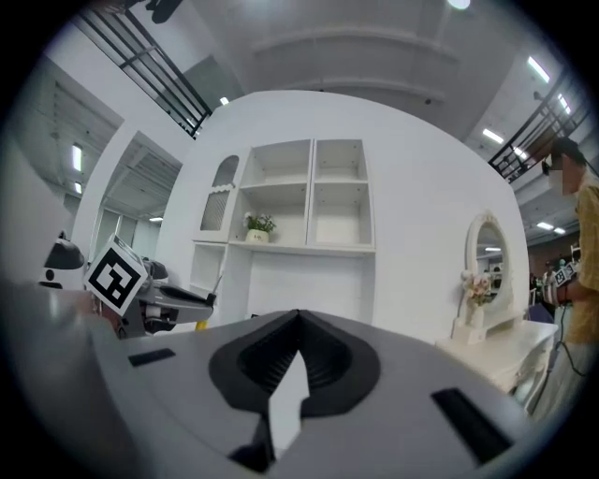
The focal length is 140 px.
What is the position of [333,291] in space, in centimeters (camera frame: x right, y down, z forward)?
(17.8, 28.6, 74.9)

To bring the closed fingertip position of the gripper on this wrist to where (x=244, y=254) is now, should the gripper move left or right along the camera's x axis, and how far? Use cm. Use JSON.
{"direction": "left", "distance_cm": 33.3}

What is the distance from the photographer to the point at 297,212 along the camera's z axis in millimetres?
887

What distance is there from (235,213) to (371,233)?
67.3 centimetres

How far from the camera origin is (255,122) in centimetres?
125.9

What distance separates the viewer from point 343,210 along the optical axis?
0.833 m

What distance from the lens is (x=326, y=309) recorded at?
0.733m

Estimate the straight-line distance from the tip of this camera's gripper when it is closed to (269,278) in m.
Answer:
0.781

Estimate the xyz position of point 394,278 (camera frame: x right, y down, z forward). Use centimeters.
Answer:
(52.2, 21.5, 69.5)

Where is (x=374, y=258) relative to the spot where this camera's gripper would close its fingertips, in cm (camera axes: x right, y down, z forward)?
(30.0, 2.1, 41.9)

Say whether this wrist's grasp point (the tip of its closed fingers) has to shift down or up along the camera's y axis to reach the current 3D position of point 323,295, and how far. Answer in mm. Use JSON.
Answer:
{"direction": "down", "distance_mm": 255}

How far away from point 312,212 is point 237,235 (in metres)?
0.426

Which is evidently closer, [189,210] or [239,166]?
[239,166]

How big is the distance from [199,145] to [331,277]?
2.264 metres

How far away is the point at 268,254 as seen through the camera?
877mm

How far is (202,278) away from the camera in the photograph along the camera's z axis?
30.40 inches

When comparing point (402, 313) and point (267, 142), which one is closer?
point (402, 313)

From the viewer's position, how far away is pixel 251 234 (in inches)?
27.88

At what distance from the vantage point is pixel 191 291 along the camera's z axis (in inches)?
26.75

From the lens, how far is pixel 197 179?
1241 millimetres

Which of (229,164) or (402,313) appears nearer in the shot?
(402,313)

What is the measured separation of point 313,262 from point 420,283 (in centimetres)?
65.3

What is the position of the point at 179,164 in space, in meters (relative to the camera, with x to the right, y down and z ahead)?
(-1.727, -1.076, 1.471)

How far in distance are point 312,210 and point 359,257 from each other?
368 millimetres

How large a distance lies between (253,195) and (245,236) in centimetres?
25.3

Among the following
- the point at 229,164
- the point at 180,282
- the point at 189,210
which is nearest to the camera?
the point at 229,164

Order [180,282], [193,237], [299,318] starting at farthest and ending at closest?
[180,282] → [193,237] → [299,318]
